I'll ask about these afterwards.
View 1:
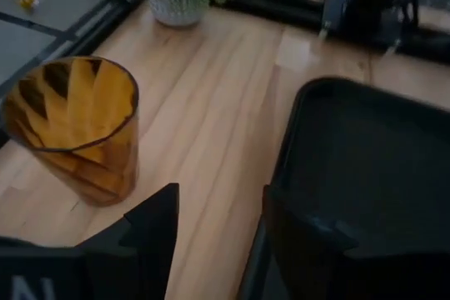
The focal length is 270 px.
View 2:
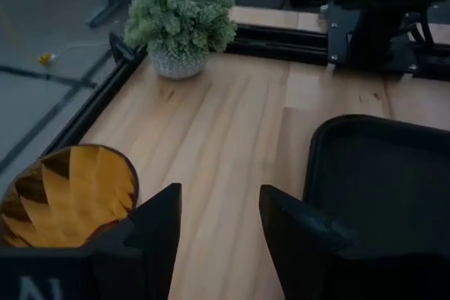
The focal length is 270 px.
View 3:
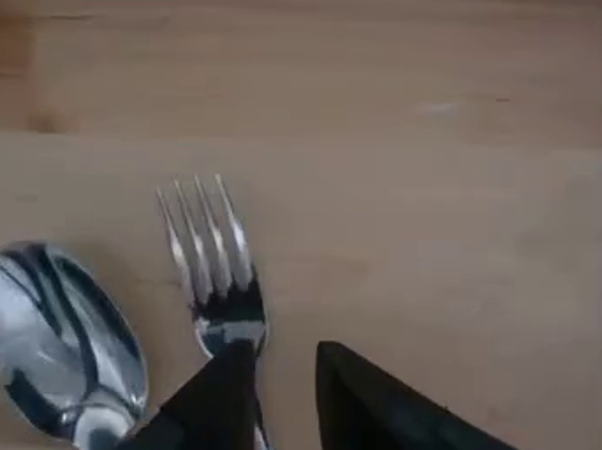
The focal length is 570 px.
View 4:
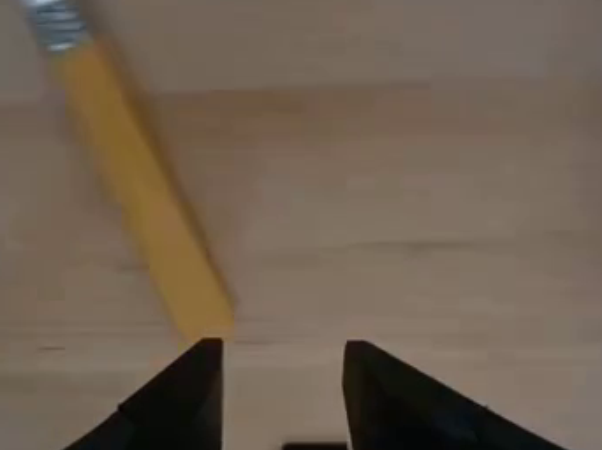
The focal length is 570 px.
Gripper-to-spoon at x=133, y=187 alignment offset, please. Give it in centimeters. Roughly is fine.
4cm to the left and 2cm up, then it's aligned.
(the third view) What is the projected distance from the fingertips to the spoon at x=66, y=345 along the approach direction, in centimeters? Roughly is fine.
Close to 5cm.
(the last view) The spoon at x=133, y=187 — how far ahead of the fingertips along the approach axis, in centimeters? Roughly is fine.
6cm ahead.
